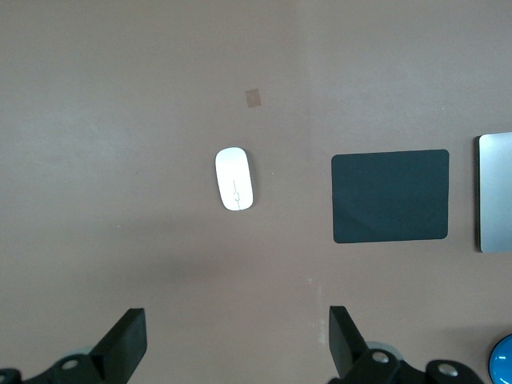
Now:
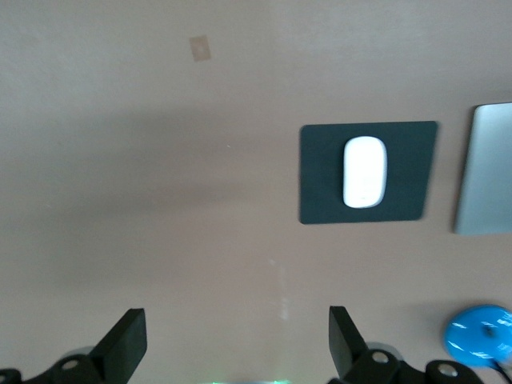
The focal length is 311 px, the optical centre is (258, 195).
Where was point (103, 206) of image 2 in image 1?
[164, 226]
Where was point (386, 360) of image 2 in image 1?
on the gripper
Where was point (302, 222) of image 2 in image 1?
[336, 240]
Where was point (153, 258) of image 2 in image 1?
[201, 276]
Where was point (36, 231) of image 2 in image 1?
[104, 249]
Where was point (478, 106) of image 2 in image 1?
[480, 136]
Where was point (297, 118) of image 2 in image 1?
[329, 150]
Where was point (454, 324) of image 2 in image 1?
[497, 353]
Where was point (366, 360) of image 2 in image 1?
on the gripper
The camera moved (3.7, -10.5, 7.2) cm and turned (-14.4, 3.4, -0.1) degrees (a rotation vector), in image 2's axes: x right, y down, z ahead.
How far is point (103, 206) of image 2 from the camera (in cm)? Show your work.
Same point in image 1: (164, 226)
Lens distortion: small
With the camera's turn undone = (164, 226) rotated by (14.4, -3.4, 0.1) degrees = (143, 147)
Disparity in y = 147 - 206 = -59 px
Pixels from centre = 147 - 195 = -48 px
Depth = (focal length * move down - pixels from centre * move ahead) / disparity = (311 * (-10.5) - (-48) * 7.2) / (-59) = (-3265.5 - (-345.6)) / (-59) = -2919.9 / (-59) = 49.5 cm
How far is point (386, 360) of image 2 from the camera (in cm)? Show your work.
Same point in image 1: it moves with the camera, so can't triangulate
Depth: about 10.1 cm
